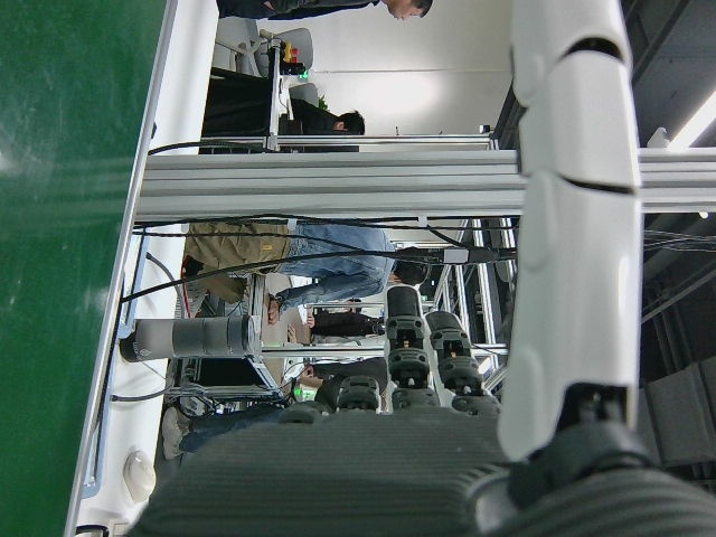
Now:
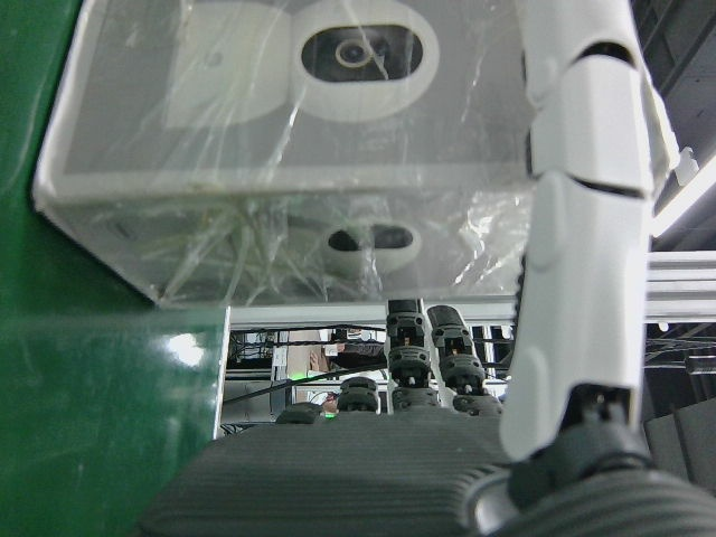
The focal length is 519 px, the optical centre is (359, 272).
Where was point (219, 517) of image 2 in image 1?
on the gripper
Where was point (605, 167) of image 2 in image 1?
moved
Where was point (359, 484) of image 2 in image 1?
on the gripper
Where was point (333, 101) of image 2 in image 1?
out of view
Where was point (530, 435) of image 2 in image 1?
on the gripper
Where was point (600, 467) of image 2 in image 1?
on the gripper
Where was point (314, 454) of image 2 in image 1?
on the gripper
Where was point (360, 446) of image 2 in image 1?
on the gripper
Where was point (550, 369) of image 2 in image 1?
on the gripper
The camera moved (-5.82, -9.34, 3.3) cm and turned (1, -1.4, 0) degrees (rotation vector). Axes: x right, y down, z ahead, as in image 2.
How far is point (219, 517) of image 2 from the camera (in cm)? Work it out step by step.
In image 1: it moves with the camera, so can't triangulate
Depth ~ 7.6 cm
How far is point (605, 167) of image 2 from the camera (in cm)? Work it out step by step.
In image 1: it moved, so can't triangulate
Depth ~ 6.6 cm
